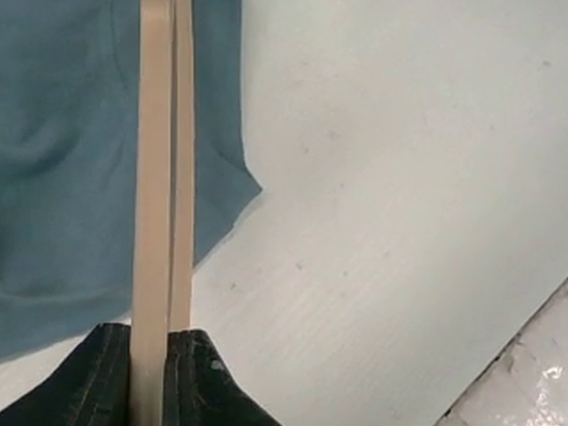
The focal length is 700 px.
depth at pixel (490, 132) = 40.8 cm
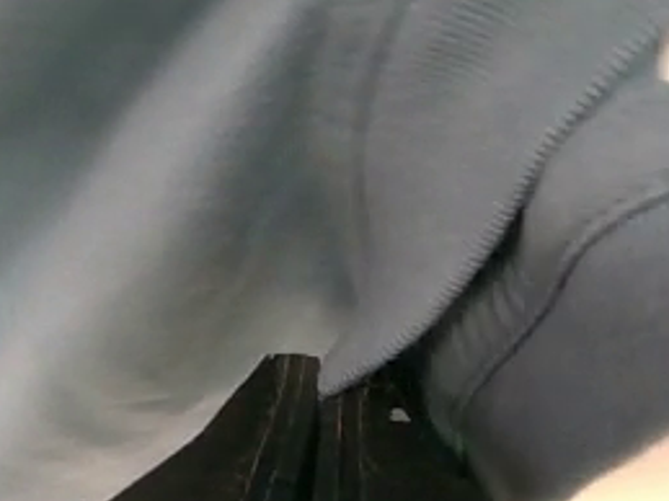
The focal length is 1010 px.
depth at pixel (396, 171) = 13.2 cm
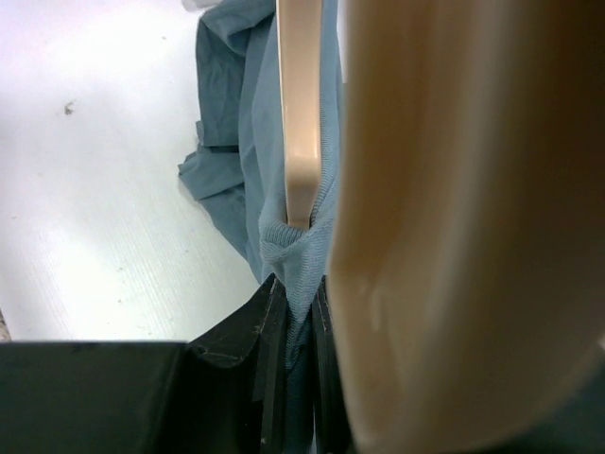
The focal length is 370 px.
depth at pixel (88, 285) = 40.5 cm
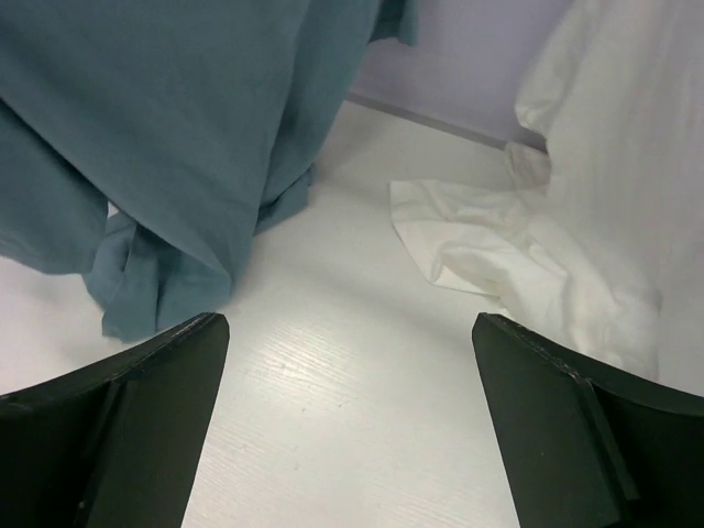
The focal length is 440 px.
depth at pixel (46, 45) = 27.9 cm
